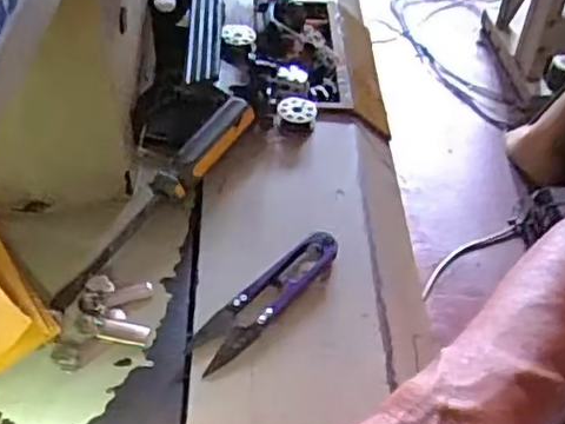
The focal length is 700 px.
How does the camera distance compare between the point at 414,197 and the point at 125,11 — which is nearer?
the point at 125,11

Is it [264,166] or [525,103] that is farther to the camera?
[525,103]

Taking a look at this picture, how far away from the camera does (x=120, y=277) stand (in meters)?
0.36

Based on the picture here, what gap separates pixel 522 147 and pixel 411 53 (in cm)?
50.5

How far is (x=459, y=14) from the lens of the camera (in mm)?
2164

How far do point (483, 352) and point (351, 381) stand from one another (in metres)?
0.06

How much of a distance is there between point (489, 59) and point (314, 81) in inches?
65.13

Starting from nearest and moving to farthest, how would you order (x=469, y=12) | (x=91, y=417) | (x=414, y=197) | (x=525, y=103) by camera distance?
(x=91, y=417)
(x=414, y=197)
(x=525, y=103)
(x=469, y=12)

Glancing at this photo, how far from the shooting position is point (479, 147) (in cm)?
173.9

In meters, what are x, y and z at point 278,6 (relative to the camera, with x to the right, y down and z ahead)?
(-0.003, -0.153, 0.526)

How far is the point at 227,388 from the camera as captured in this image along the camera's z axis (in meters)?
0.32

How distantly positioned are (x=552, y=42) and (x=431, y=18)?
1.436ft

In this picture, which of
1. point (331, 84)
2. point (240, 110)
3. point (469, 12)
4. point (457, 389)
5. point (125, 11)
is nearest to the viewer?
point (457, 389)

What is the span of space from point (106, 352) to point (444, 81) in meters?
1.75

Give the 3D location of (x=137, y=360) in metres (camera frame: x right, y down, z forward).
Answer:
(-0.067, 0.068, 0.325)

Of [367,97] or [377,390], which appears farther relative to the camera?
[367,97]

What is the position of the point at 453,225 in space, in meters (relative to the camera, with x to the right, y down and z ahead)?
(0.375, 0.030, 1.534)

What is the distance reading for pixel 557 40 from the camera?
5.921ft

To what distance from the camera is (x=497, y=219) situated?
156.7cm

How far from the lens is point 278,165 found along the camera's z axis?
1.429ft

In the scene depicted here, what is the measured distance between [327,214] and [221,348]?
0.378ft

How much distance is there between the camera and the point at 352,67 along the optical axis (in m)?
0.51

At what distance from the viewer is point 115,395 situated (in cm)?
31.2
